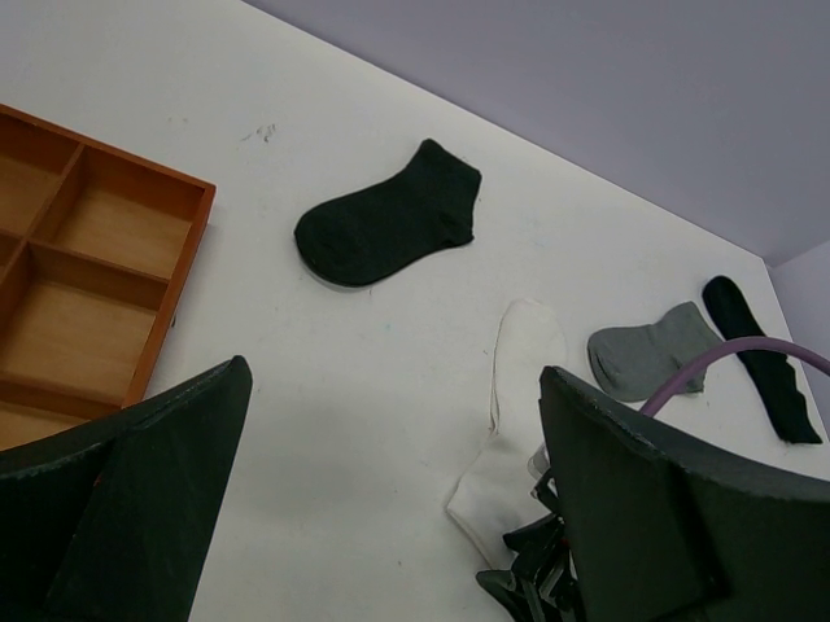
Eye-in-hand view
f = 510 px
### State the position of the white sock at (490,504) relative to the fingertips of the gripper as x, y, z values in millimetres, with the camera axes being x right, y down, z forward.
(71, 142, 276)

